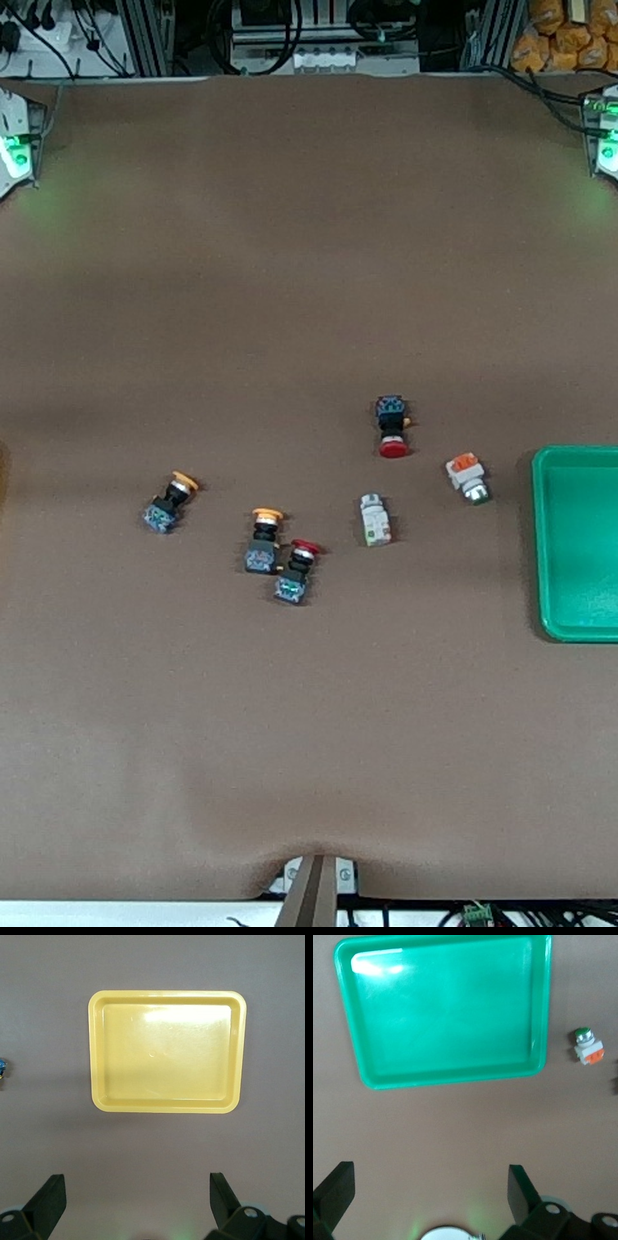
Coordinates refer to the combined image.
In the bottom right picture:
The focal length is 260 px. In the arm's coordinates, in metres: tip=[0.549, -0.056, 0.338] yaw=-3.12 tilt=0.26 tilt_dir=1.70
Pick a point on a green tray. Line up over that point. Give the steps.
Green tray: at (446, 1078)
Spot straight below the gripper: (436, 1052)
Gap right in the picture ≈ 0.016 m
Gap up in the picture ≈ -0.046 m
Picture right, in the arm's axes = (cos(yaw), sin(yaw)) = (cos(-3.12), sin(-3.12)) = (-1.000, -0.022)
Picture up, in the arm's axes = (-sin(yaw), cos(yaw)) = (0.022, -1.000)
Move = gap right × picture right + gap up × picture up = 0.016 × (-1.000, -0.022) + (-0.046) × (0.022, -1.000) = (-0.017, 0.046) m
Goal = tip + move = (0.549, -0.056) + (-0.017, 0.046) = (0.532, -0.010) m
Distance to move = √((-0.017)² + 0.046²) = 0.049 m
Already lined up (within 0.02 m)? 0.049 ≥ 0.02, so no
